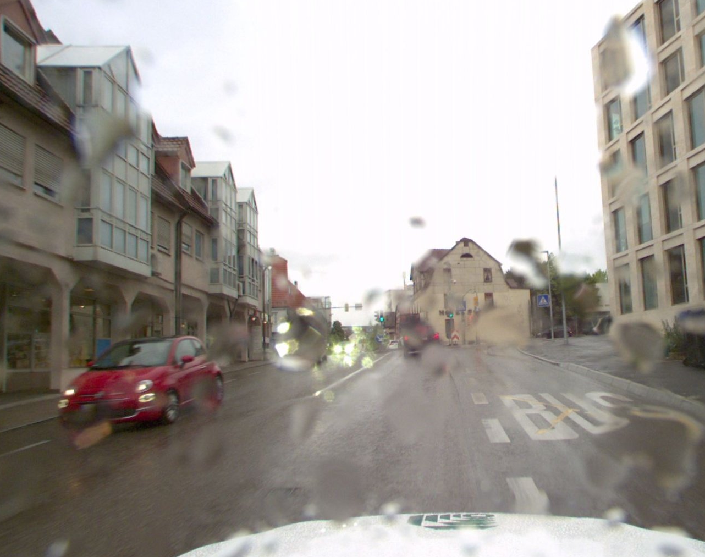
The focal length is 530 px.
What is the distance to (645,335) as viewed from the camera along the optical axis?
1165 inches

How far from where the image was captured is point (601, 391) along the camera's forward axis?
9710mm

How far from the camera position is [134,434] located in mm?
9152

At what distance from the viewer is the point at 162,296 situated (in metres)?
21.5

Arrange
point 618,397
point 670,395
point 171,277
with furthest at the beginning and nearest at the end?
point 171,277, point 618,397, point 670,395

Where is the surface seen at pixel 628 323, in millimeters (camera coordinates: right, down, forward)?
(17702, 2800, 31520)

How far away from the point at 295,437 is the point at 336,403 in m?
2.92

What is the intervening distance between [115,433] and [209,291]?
16977mm

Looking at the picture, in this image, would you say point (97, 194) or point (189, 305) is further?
point (189, 305)

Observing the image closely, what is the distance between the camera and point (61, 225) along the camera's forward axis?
51.5 ft

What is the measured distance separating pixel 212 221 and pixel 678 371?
21.1 m

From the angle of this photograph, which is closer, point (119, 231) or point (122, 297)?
point (119, 231)

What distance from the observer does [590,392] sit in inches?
378

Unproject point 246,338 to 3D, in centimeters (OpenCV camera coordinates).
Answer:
(-575, 347, 3187)

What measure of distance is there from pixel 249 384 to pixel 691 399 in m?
11.8

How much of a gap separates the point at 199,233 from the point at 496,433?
20.9 metres

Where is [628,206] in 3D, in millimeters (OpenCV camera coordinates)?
(17491, -4518, 31478)

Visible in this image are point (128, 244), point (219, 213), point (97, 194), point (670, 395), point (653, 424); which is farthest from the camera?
point (219, 213)

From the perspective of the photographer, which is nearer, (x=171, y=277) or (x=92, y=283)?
(x=92, y=283)

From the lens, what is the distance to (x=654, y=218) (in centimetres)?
2877

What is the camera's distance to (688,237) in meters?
25.7

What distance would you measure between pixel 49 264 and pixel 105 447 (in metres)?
7.61

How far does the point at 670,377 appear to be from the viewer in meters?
9.73
